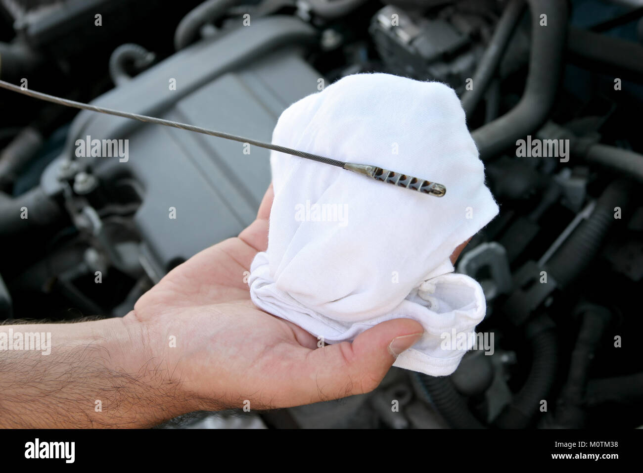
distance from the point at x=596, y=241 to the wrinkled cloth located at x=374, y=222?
roughly 25.0 cm

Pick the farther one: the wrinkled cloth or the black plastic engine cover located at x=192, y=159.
the black plastic engine cover

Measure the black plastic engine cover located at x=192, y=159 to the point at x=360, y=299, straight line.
roughly 27.3 cm

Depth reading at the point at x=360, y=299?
roughly 38.8 cm

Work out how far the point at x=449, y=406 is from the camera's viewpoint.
roughly 49.5 cm

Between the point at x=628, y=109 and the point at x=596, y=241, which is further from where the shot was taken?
the point at x=628, y=109

